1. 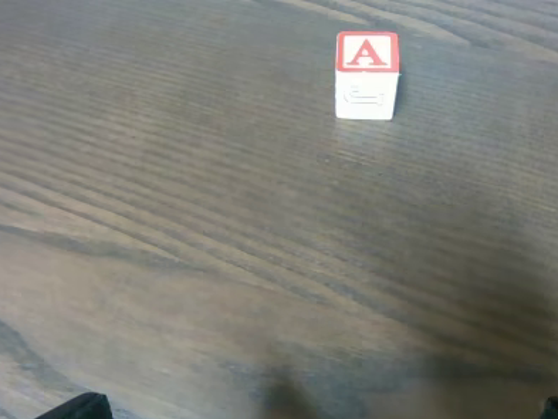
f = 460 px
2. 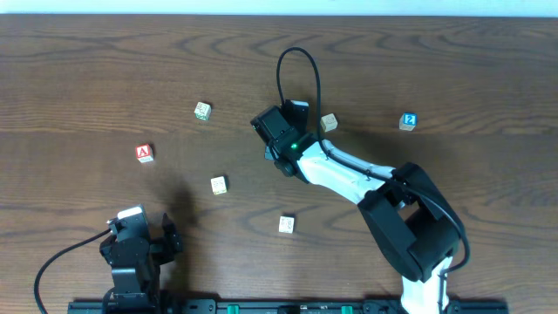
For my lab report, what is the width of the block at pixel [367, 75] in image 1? 3.0 cm
